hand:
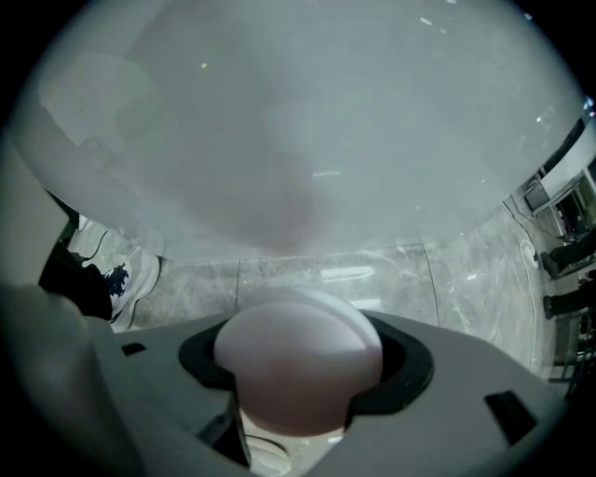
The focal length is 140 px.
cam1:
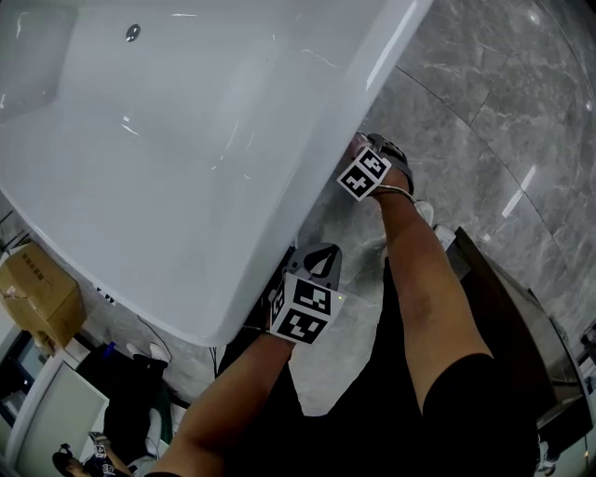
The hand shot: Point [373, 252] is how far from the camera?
26.6 cm

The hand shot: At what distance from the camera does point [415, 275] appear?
24.0 cm

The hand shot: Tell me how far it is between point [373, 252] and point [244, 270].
26.3 cm

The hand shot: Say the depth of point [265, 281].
25.6 cm

